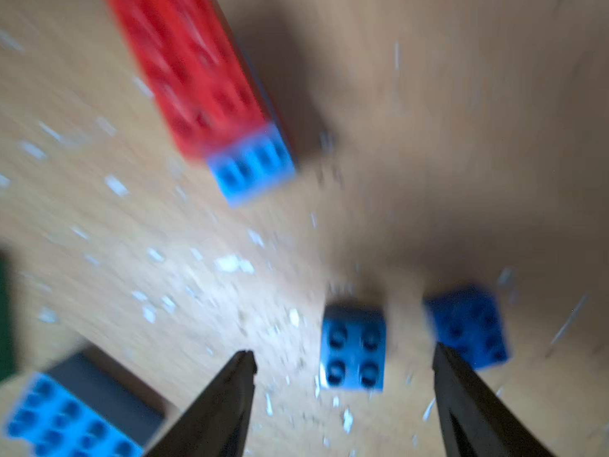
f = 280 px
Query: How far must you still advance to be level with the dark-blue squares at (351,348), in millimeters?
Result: 30 mm
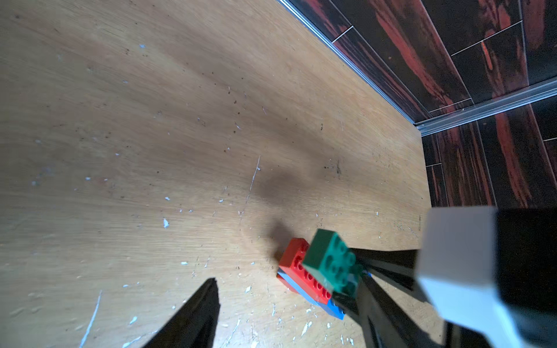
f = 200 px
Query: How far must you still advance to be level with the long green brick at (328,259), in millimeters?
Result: 46 mm
